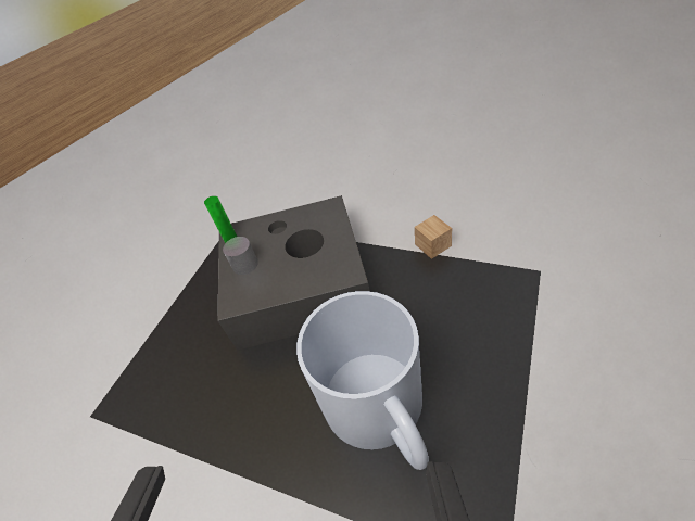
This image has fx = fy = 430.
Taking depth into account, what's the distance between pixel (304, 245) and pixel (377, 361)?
Around 0.144 m.
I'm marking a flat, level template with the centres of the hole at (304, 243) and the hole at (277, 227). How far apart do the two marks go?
Around 0.040 m.
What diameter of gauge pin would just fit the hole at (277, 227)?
Around 0.020 m.
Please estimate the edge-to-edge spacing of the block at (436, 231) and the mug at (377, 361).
Around 0.119 m.
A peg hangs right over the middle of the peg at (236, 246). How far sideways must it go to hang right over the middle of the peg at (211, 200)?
Around 0.043 m.
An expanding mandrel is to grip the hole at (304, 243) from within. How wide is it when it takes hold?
Around 0.038 m.
